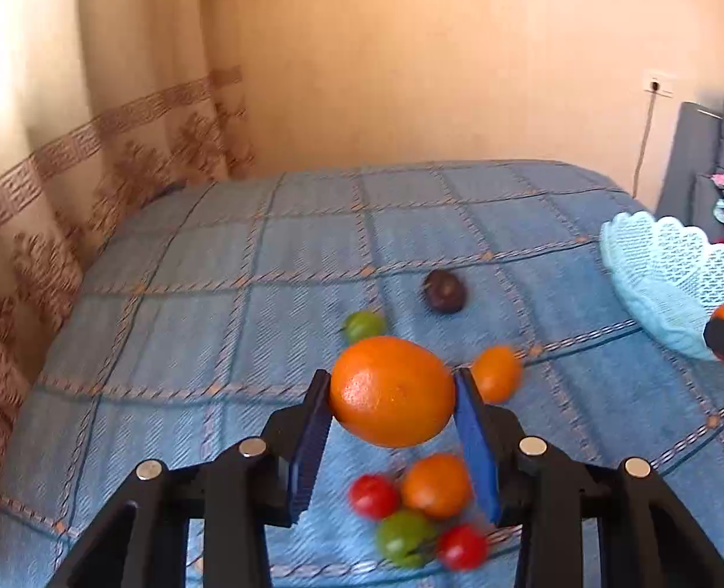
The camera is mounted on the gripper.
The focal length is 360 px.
Q1. Distance from the green fruit at (365, 324) to the spot at (150, 164) (inches)? Number only.
A1. 21.9

Q2. The green fruit at (365, 324) is how far from the camera (inches)? Number only.
A2. 10.9

Q3. In this picture, how far from the camera is the blue checked bedspread at (257, 275) (inches)? Number only.
A3. 13.9

Q4. What's the range from the camera to the green tomato at (406, 539) (inches)? Number only.
A4. 5.8

